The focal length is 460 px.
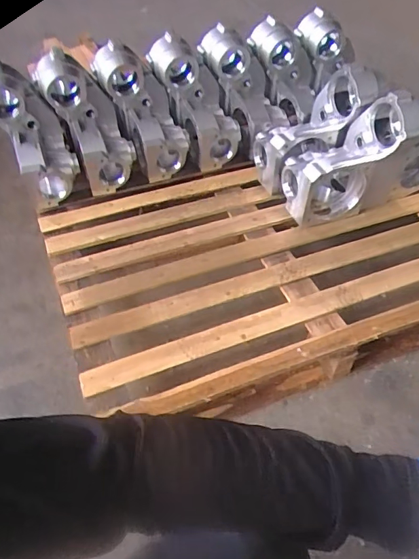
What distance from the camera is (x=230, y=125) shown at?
139.6 cm

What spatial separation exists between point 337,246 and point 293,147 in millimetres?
304

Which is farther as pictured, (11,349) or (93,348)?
(11,349)

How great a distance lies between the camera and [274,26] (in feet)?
4.413

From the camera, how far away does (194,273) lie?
1.184 m

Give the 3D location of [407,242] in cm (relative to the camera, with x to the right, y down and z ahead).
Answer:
(52.9, -9.8, 123.4)

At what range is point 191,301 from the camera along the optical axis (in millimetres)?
1120

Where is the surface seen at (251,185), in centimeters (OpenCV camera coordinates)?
(12.8, -28.8, 140.3)

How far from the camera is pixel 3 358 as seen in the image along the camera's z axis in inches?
45.25

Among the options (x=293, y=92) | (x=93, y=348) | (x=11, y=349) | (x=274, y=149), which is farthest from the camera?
(x=293, y=92)

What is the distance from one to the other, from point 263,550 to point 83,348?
672mm

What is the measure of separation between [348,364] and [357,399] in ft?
0.292

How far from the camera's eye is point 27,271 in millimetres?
1296

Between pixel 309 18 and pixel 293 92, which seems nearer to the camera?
pixel 309 18

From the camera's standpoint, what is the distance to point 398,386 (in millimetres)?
1115

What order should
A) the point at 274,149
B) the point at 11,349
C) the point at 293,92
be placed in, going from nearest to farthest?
1. the point at 11,349
2. the point at 274,149
3. the point at 293,92

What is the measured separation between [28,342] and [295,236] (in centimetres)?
76.0

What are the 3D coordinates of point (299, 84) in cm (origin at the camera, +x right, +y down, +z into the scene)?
(29.6, -64.0, 150.9)

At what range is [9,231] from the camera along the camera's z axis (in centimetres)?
139.5

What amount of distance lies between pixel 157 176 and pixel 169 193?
6.7 centimetres

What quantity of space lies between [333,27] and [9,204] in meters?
1.175

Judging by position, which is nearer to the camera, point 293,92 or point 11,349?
point 11,349

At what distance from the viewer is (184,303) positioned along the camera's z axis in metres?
1.115
